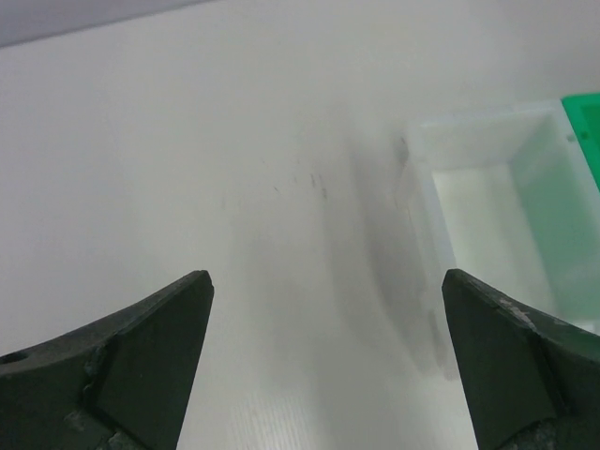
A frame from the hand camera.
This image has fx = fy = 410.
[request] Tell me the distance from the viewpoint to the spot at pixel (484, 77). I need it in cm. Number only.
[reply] 39.0
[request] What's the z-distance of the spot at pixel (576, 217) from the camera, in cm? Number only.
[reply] 26.9
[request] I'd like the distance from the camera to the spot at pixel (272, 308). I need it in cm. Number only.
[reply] 32.2
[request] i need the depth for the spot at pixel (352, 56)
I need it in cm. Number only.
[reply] 40.8
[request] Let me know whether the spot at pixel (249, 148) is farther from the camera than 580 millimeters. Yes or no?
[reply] No
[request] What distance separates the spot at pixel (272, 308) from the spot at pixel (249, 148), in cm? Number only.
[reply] 14.8
